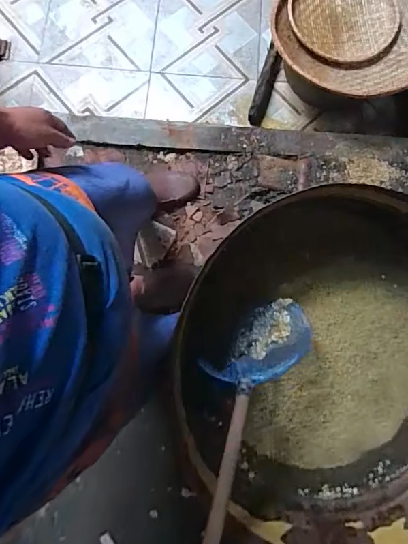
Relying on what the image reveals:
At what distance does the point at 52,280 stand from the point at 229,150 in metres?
1.047

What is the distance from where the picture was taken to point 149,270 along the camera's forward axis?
4.461 feet

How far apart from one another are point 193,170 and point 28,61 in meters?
0.770

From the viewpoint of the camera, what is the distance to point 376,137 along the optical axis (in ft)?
4.132

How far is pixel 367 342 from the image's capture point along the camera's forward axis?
3.130 feet

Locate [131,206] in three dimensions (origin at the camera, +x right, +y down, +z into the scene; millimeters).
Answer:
(-130, -138, 811)

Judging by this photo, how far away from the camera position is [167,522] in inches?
53.70

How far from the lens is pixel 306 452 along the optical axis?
3.208ft

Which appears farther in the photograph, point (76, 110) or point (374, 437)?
point (76, 110)

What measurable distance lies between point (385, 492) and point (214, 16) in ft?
5.124

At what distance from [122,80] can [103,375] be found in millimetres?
1346

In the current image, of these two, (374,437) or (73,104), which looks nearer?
(374,437)

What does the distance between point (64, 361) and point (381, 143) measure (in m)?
1.226

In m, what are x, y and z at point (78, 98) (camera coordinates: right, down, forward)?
(-0.451, -0.647, 1.493)

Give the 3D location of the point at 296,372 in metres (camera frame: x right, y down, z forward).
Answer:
(0.208, 0.195, 0.953)

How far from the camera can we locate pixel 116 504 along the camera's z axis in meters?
1.403

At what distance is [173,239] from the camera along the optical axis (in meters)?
1.360

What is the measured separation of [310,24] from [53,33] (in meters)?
0.971

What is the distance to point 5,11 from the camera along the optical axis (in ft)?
4.887

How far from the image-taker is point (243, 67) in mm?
1444
